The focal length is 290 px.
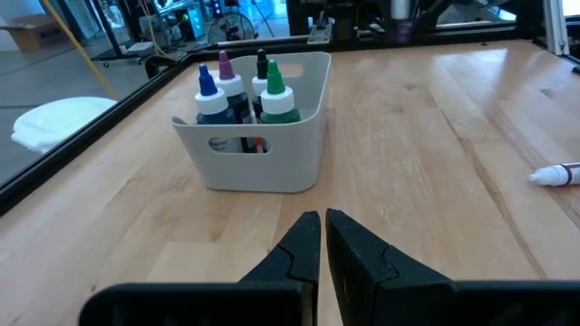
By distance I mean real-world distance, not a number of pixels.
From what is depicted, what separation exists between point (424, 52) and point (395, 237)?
0.50m

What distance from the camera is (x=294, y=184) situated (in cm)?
28.2

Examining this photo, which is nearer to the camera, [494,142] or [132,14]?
[494,142]

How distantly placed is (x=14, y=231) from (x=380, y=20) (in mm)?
703

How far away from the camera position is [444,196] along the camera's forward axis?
26.3 centimetres

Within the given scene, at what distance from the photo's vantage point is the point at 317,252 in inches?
2.88

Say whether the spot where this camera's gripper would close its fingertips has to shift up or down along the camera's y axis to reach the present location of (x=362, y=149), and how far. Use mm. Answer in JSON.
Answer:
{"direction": "up", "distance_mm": 38}

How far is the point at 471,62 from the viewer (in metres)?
0.52

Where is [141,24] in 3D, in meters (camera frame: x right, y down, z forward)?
(-2.013, -1.891, 3.891)

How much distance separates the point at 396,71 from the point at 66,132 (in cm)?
109.4

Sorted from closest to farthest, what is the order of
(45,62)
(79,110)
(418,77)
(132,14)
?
(418,77), (79,110), (132,14), (45,62)

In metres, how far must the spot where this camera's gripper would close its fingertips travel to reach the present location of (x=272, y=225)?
0.16

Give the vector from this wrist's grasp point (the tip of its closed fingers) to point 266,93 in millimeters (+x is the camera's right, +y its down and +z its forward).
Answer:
(-31, -79, 132)

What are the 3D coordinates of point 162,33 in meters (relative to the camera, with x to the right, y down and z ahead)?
(-1.761, -1.797, 3.957)

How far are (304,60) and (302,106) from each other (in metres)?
0.07

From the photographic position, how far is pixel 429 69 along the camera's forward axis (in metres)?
0.51

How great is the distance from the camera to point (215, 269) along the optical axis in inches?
9.02

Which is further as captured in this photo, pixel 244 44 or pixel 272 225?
pixel 244 44

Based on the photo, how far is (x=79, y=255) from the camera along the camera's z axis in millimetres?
257

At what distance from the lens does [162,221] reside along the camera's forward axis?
0.919 ft

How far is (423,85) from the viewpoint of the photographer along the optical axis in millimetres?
459

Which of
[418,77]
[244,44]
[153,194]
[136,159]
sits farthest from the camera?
[244,44]

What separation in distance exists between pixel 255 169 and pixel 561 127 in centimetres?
34.6

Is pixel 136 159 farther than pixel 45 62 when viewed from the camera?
No

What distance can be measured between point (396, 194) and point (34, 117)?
4.716ft

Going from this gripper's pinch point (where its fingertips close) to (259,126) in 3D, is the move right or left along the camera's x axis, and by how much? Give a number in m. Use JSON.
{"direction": "left", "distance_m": 0.036}

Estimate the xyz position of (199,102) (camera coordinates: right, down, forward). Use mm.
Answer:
(-79, -54, 251)
